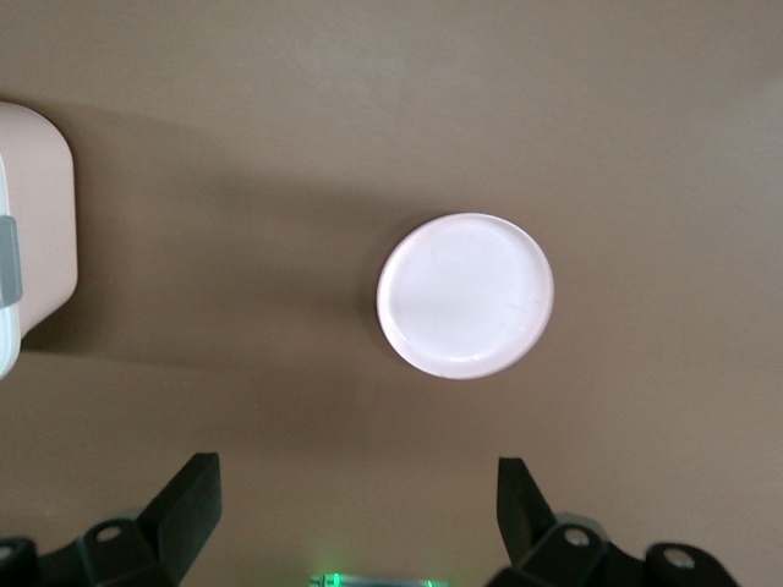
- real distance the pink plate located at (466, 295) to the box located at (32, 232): 39.8 cm
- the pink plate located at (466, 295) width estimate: 18.7 cm
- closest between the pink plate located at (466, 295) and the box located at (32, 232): The box
